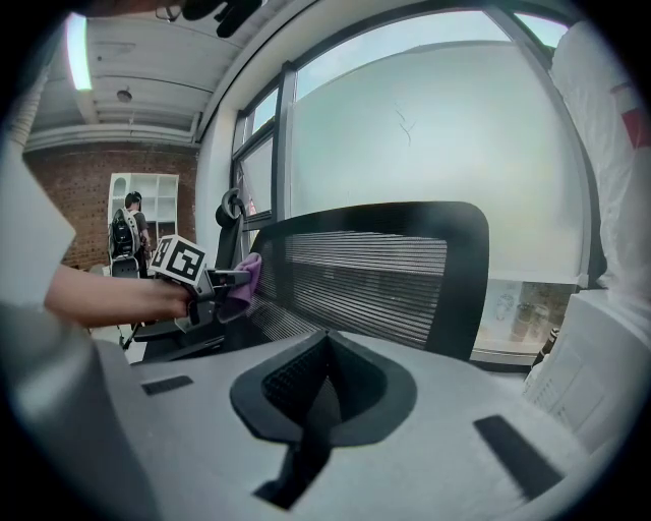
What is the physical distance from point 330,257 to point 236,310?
24.1 cm

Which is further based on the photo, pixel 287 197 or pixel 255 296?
pixel 287 197

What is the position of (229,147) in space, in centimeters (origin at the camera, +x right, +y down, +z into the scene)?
(-116.1, -130.1, 141.3)

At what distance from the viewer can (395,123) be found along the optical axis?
56.8cm

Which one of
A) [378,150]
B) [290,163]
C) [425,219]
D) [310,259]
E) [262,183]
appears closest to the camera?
[425,219]

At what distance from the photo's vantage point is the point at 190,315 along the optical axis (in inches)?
8.52

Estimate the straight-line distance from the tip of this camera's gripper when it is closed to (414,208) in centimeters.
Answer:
16.5

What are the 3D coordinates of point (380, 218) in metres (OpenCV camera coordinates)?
(0.072, -0.052, 0.198)

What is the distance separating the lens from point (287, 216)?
1.065 metres

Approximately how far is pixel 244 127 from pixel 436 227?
7.790 feet

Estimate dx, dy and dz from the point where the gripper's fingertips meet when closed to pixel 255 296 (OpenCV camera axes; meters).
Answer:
(-0.173, 0.048, 0.254)

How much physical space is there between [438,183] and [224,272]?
786mm

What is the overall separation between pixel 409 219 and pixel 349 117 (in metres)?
0.924

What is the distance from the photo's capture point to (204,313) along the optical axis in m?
0.233

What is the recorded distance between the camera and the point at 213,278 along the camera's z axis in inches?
9.95

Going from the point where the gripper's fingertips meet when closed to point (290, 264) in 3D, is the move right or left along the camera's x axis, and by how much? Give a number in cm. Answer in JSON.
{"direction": "left", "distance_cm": 7.0}

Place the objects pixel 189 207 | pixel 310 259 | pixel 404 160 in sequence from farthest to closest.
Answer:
1. pixel 189 207
2. pixel 404 160
3. pixel 310 259

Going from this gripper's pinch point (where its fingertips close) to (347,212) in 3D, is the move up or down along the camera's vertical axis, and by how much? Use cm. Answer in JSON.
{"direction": "up", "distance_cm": 12.4}

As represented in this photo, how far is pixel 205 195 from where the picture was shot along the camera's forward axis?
1.361 meters

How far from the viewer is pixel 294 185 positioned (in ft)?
3.390

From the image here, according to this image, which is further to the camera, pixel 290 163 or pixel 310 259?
pixel 290 163

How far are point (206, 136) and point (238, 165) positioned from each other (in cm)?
91.5

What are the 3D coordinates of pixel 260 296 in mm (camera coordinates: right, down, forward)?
(-161, 97, 350)

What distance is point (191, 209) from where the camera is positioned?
199.3cm

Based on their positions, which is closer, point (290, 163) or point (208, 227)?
point (290, 163)

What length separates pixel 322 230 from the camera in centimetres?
26.9

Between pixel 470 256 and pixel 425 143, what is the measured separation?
0.698 meters
